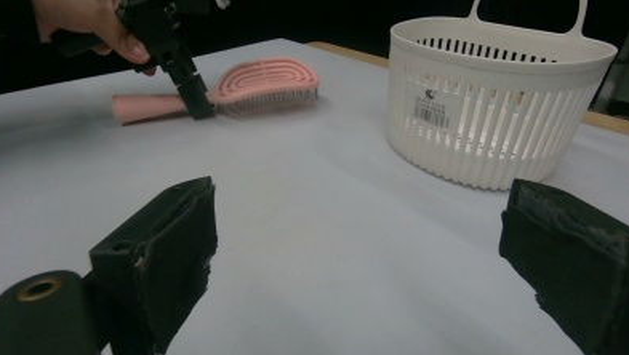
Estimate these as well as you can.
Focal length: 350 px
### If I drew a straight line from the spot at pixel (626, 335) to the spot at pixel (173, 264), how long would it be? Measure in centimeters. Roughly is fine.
Around 9 cm.

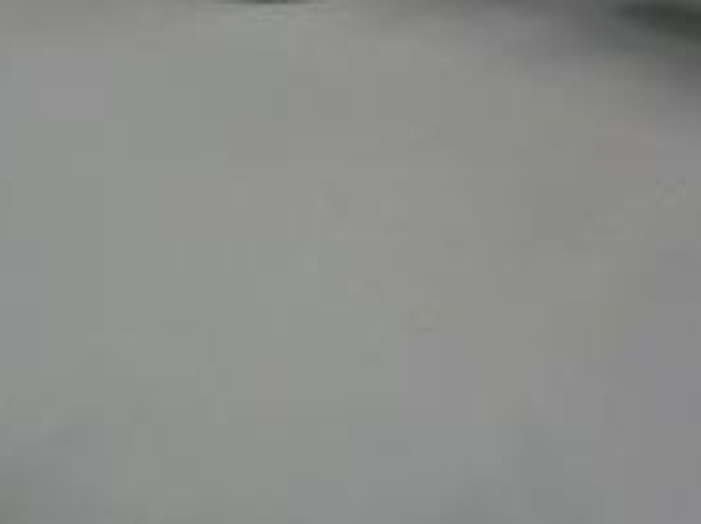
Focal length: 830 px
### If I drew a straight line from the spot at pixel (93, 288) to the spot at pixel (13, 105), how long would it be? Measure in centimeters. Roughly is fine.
Around 9 cm.

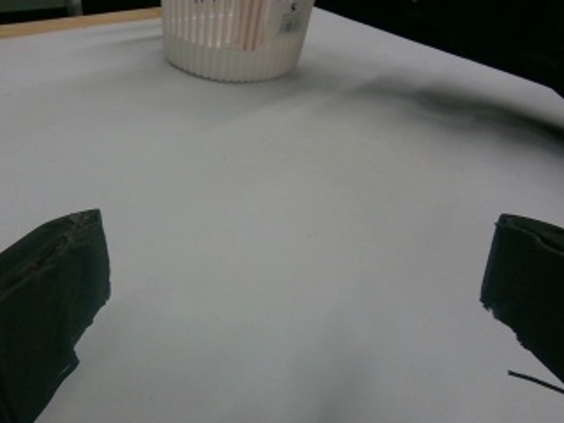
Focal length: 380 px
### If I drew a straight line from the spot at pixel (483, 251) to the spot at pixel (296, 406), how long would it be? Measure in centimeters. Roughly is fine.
Around 16 cm.

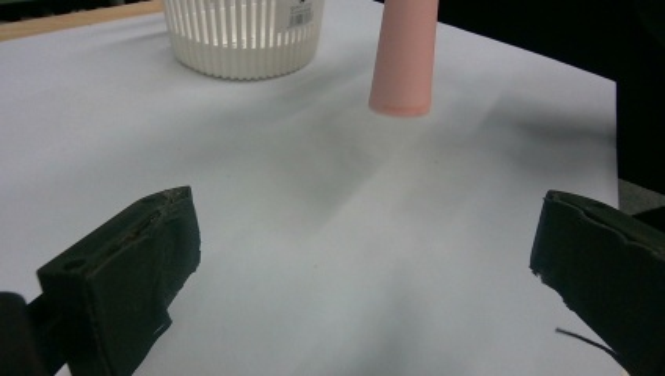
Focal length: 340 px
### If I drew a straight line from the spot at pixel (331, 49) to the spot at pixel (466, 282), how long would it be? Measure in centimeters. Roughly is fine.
Around 31 cm.

